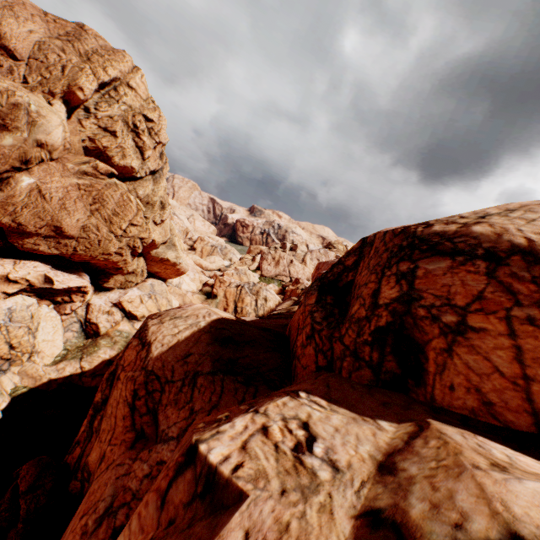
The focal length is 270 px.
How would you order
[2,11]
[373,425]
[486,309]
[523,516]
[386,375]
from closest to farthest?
[523,516] < [373,425] < [486,309] < [386,375] < [2,11]

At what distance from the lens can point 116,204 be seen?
27562mm

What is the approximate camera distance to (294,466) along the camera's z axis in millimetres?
4906

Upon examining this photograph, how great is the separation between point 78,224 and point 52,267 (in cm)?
591

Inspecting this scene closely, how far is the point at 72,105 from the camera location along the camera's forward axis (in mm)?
25719

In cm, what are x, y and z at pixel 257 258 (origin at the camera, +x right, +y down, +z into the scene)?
(-280, -260, 6172)

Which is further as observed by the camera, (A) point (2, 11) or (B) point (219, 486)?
(A) point (2, 11)

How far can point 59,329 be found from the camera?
28.8m

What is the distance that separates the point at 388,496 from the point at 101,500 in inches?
433

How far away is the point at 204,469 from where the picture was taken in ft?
16.8

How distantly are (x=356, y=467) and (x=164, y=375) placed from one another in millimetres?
10425

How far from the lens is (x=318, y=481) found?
463 cm

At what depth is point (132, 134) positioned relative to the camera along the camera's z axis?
98.6 feet

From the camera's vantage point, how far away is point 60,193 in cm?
2383

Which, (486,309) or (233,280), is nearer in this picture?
(486,309)

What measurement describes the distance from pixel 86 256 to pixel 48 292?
16.8 ft

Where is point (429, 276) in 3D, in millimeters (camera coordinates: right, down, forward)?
(4632, 184, 7863)

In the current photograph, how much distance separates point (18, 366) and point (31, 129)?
20.7 metres

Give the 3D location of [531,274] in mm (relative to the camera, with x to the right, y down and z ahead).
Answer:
(6163, 109, 6352)

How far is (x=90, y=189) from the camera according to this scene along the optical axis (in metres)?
25.9

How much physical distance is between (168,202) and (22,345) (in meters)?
20.9

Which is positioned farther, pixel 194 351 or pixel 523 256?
pixel 194 351

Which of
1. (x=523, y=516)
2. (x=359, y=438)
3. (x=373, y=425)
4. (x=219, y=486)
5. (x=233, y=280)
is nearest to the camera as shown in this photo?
(x=523, y=516)
